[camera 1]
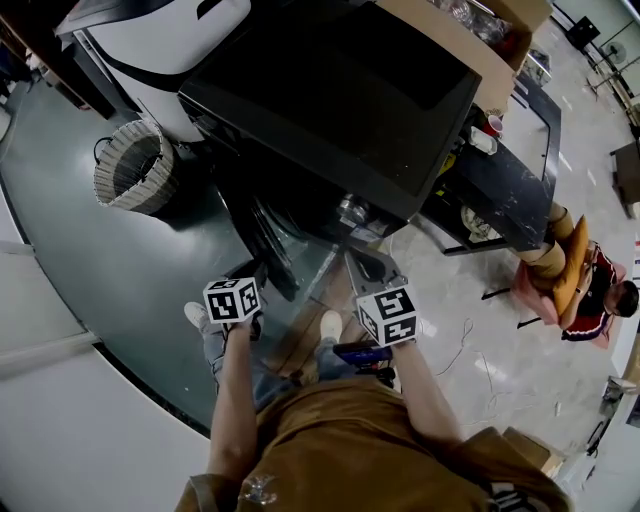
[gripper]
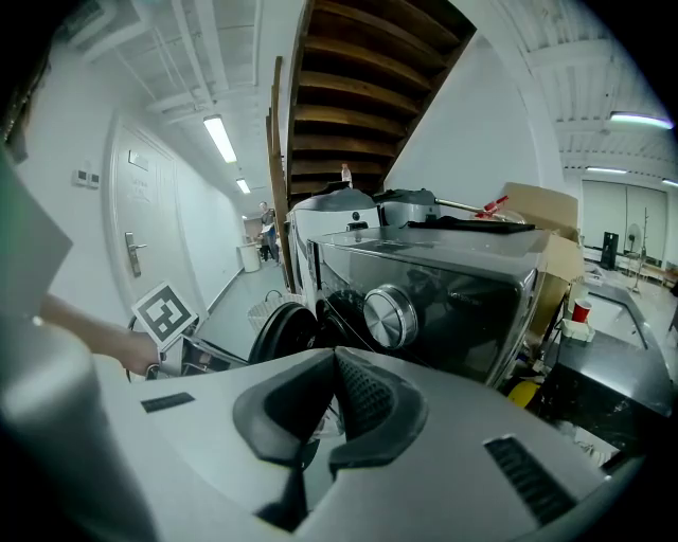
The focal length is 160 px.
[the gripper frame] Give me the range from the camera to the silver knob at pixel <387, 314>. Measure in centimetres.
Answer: approx. 14.4 cm
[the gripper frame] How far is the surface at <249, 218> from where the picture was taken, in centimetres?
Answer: approx. 407.4 cm
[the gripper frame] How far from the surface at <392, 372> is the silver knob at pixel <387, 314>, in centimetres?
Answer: approx. 7.5 cm
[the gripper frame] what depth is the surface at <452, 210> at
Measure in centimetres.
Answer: approx. 117.1 cm
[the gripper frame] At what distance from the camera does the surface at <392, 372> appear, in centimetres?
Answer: approx. 7.2 cm
